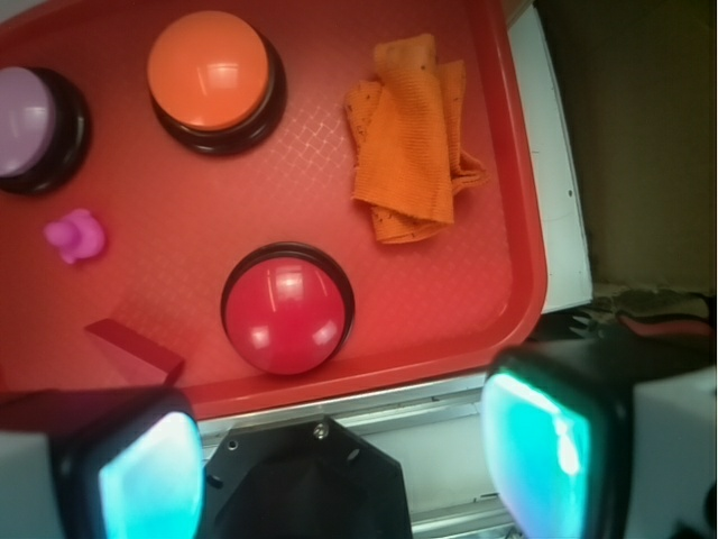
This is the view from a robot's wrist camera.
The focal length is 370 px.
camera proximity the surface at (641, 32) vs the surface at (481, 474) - The surface at (641, 32).
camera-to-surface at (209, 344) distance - 24.7 cm.
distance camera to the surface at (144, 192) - 23.7 cm.
